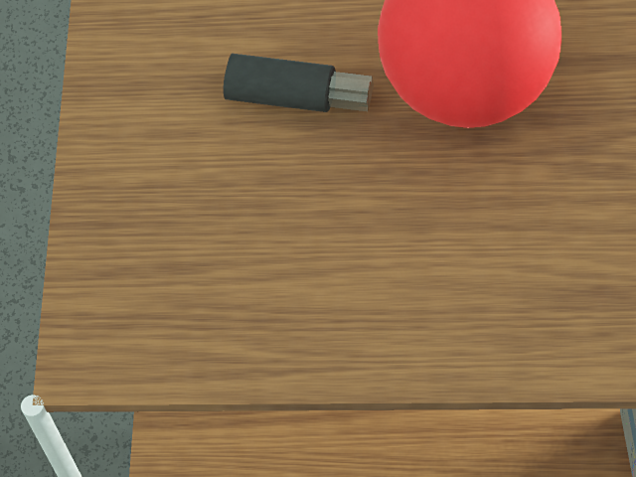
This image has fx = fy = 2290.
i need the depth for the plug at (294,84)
about 85.2 centimetres
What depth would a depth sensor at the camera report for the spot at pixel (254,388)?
about 81.3 centimetres
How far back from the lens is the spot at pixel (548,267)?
about 82.3 centimetres
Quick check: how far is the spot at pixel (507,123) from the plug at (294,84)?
about 8.1 centimetres
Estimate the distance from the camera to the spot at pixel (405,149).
about 85.1 centimetres
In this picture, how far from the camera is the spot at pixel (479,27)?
about 79.8 centimetres
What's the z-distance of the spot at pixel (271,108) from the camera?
about 86.4 centimetres
